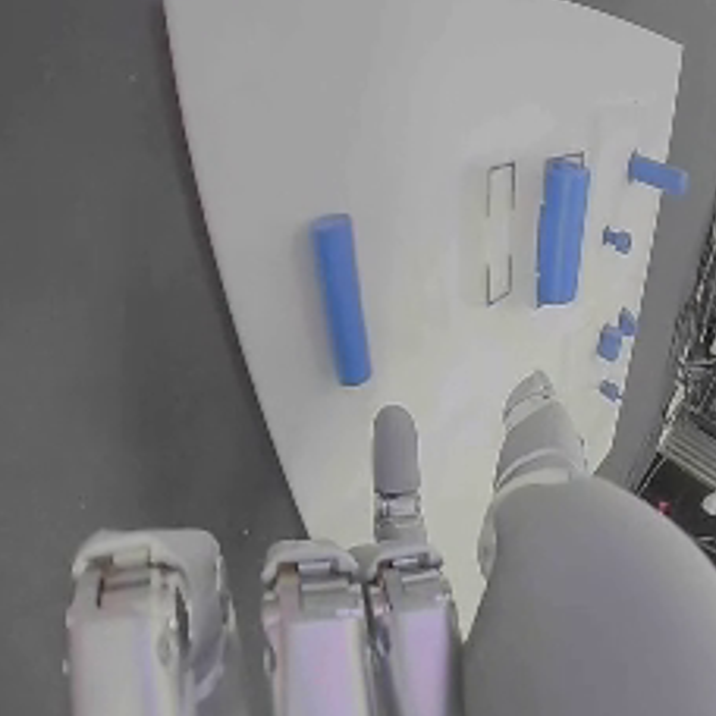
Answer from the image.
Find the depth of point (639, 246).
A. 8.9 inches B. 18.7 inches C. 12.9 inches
C.
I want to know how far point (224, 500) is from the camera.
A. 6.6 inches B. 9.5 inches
A.
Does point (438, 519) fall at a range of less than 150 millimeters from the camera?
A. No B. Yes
A.
